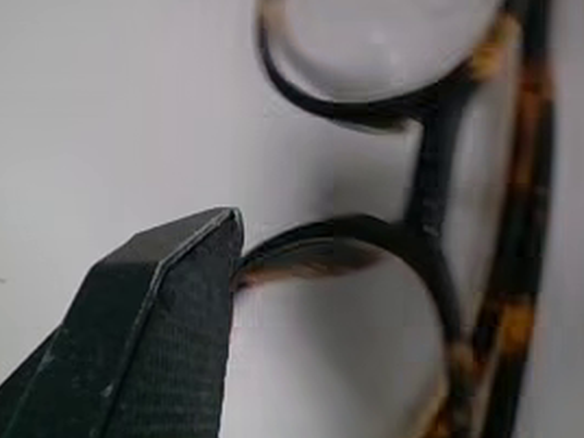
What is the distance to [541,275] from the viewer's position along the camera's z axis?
0.118m

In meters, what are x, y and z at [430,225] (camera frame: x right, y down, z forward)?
(0.020, 0.001, 0.122)

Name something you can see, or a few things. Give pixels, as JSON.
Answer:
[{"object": "glasses", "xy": [434, 168]}]

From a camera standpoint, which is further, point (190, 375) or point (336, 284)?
point (336, 284)

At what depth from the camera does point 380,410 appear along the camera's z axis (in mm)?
119

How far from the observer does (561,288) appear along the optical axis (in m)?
0.116

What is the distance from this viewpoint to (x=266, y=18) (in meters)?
0.135

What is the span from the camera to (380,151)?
0.126 m

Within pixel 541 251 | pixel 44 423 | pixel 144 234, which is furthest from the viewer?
pixel 541 251

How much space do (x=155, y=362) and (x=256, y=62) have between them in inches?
2.72

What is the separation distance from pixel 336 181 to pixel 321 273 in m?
0.014

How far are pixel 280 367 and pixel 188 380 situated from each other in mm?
41

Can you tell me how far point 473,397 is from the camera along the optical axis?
116 mm

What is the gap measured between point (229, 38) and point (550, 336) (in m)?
0.066

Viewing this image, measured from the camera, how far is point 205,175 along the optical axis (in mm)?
131

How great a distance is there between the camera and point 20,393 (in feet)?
0.228

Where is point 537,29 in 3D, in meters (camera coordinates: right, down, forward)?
(0.037, -0.028, 0.125)

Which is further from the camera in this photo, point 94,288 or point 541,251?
point 541,251
